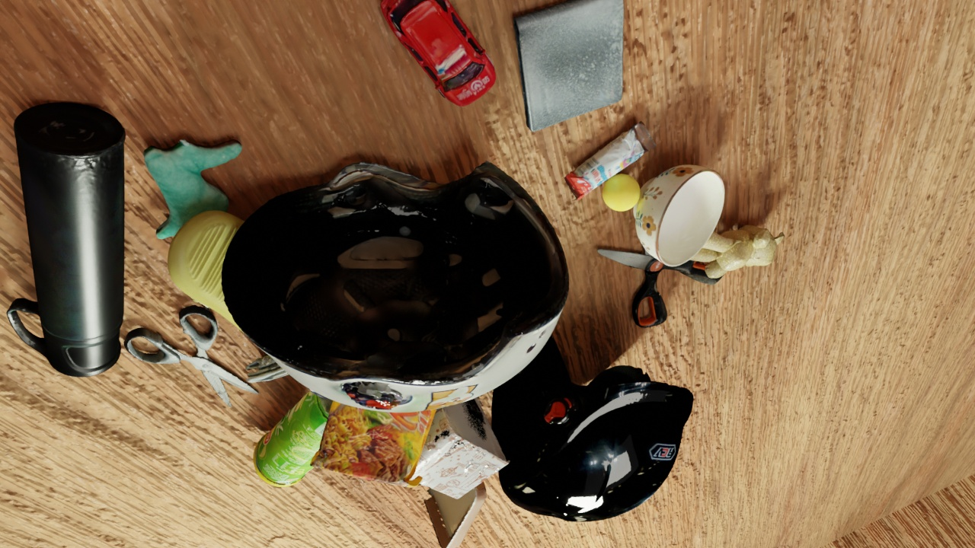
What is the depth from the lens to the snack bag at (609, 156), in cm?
72.7
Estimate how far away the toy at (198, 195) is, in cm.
57.8
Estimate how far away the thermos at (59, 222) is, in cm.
56.0
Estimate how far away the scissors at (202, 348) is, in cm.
73.6
